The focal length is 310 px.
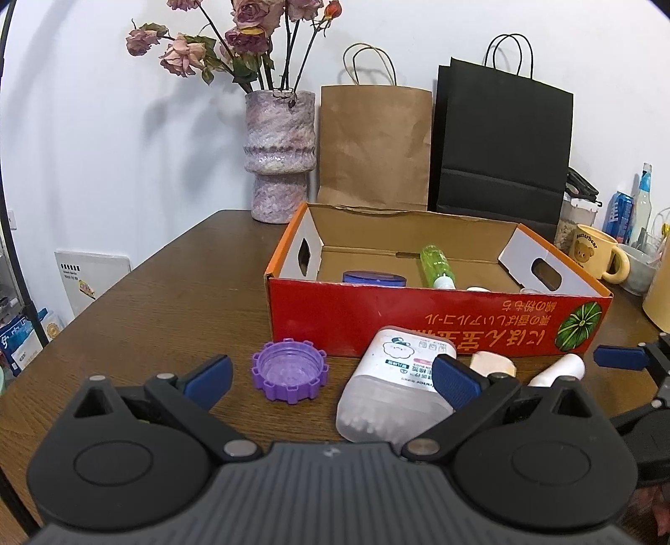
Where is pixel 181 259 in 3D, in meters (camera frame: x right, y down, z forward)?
(-0.217, -0.029, 0.411)

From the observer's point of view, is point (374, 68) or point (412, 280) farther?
point (374, 68)

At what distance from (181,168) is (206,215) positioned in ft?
0.435

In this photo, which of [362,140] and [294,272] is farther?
[362,140]

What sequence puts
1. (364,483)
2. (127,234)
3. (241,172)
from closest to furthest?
1. (364,483)
2. (241,172)
3. (127,234)

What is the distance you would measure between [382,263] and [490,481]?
1.267 feet

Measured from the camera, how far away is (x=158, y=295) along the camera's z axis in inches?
12.67

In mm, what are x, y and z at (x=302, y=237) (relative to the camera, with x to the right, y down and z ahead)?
(-34, -47, 349)

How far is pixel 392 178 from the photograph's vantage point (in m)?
0.534

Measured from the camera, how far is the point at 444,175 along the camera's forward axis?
48.4 centimetres

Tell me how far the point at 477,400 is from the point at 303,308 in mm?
165

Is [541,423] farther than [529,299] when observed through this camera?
No

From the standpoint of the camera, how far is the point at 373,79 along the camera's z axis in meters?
0.520

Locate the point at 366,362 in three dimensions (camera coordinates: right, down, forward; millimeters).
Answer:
(21, 51, 189)

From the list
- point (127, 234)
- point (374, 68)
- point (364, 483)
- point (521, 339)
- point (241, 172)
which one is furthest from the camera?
point (127, 234)

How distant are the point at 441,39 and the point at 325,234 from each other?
471 millimetres

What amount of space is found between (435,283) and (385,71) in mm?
447

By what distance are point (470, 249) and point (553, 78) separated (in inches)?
18.73

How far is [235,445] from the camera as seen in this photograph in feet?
0.196

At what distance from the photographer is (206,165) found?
2.093ft

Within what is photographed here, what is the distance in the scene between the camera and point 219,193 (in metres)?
0.665

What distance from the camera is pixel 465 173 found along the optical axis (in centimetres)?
47.8

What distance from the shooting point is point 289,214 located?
559 millimetres
